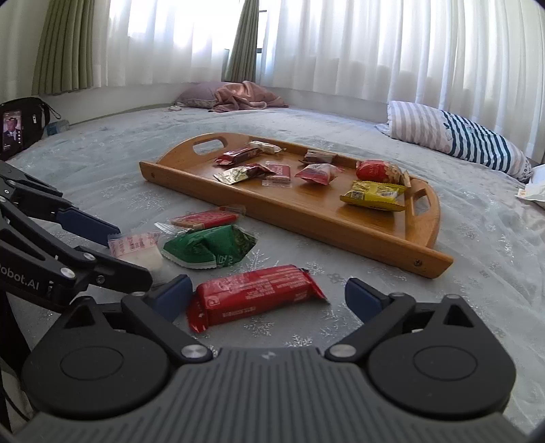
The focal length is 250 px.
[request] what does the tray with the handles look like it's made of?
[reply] It looks like it's made of wood.
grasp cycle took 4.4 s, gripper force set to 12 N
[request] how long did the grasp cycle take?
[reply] The grasp cycle took 4.4 s.
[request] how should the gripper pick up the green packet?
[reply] Grip it gently so the wrapper and whatever is inside don't get crushed.
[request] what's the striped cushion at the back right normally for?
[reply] resting your head or back on
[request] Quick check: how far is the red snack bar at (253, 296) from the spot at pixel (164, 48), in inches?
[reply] Approx. 56.2 inches
